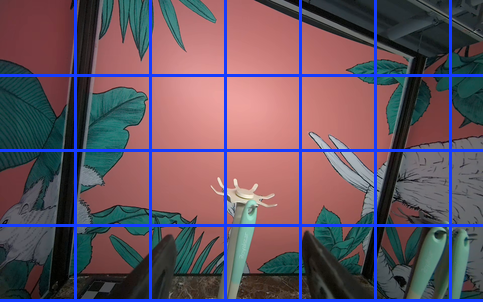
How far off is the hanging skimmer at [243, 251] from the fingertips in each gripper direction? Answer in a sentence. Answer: Move the gripper 0.8 centimeters right, 12.2 centimeters down and 7.5 centimeters forward.
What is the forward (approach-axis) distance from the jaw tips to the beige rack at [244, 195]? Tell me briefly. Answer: Looks like 12.0 centimeters.
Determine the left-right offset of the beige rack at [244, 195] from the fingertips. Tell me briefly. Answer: 1.0 centimeters right, roughly.
